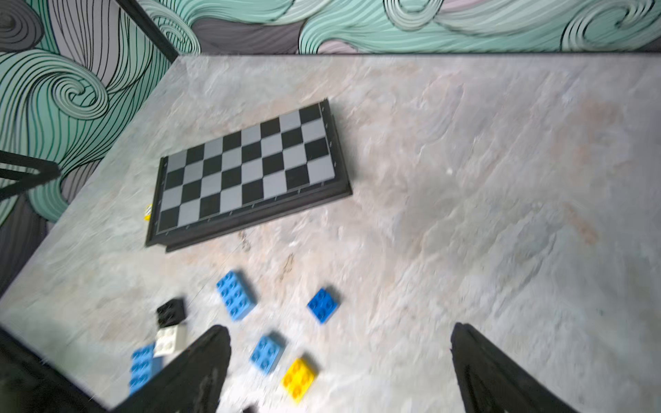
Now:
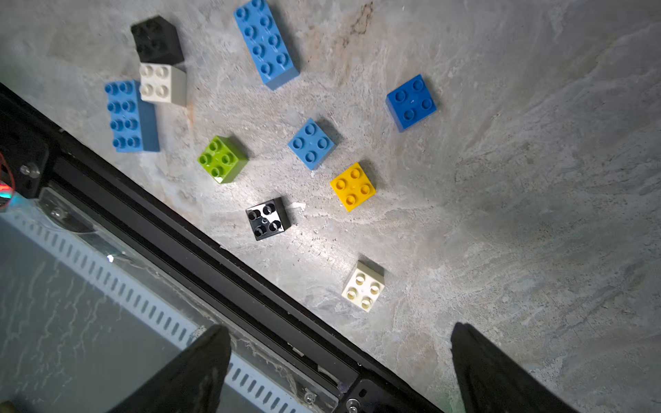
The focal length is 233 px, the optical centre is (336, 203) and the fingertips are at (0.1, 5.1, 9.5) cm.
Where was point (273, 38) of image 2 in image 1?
[237, 292]
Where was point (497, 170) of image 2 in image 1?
[396, 331]
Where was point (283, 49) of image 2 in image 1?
[243, 296]
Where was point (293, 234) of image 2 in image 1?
out of view
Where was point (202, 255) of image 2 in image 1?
out of view
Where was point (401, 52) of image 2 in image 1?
[313, 274]
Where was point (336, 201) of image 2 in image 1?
[291, 396]
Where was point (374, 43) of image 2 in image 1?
[297, 274]
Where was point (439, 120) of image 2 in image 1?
[346, 308]
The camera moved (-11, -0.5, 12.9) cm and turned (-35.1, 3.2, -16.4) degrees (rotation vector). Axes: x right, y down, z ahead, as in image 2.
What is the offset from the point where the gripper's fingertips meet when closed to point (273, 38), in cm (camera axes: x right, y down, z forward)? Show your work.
Same point in image 1: (237, 292)
Lens distortion: small, but non-square pixels can throw off triangulation
Depth ~ 20.7 cm
Right of the camera ~ -5.7 cm
Down from the camera ~ -13.7 cm
From the fingertips = (right, down, depth) - fingertips = (-5.7, -13.7, 20.7) - (0.1, 5.1, 9.5) = (-5.8, -18.8, 11.2) cm
Between the fingers? no
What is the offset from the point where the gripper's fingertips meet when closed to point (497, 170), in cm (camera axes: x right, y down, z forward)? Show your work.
Same point in image 1: (396, 331)
Lens distortion: small
Without the rotation = (396, 331) rotated by (35.1, -3.2, 16.4) degrees = (361, 187)
Shift in x = 361 - 497 = -136 px
Pixels from centre = 361 - 336 = 25 px
Depth = (focal length * move right - pixels from centre * move ahead) / shift = (233 * (-11) - 25 * 12.9) / (-136) = (-2563 - 322.5) / (-136) = -2885.5 / (-136) = 21.2 cm
Right of the camera ~ 14.7 cm
Down from the camera ~ -2.8 cm
From the fingertips = (right, down, depth) - fingertips = (14.7, -2.8, 21.2) - (0.1, 5.1, 9.5) = (14.6, -7.9, 11.7) cm
Between the fingers? no
